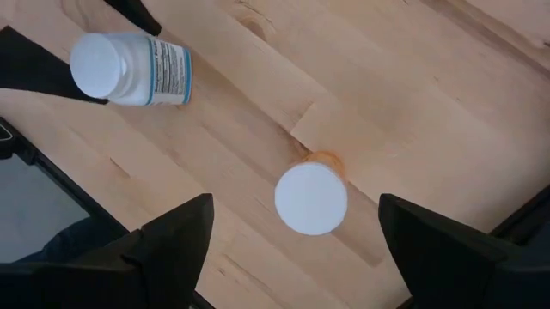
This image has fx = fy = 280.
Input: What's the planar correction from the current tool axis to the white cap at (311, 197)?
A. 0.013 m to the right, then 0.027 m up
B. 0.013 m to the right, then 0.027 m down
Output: B.
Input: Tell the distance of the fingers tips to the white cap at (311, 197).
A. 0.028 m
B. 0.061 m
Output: B.
